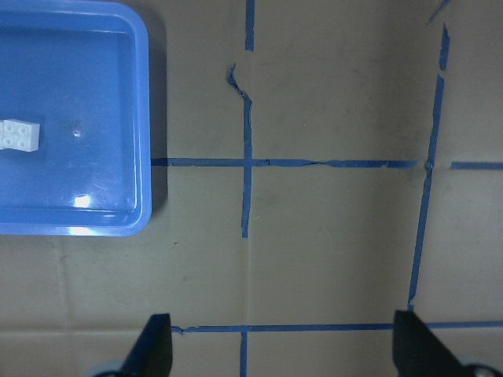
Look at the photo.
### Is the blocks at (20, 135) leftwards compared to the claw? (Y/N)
Y

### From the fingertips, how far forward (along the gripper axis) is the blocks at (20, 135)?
Still 10.8 inches.

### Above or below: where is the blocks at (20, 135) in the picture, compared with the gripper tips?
In the picture, the blocks at (20, 135) is above the gripper tips.

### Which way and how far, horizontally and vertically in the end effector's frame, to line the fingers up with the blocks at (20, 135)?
It's 11.2 inches left and 3.8 inches up in the gripper's frame.

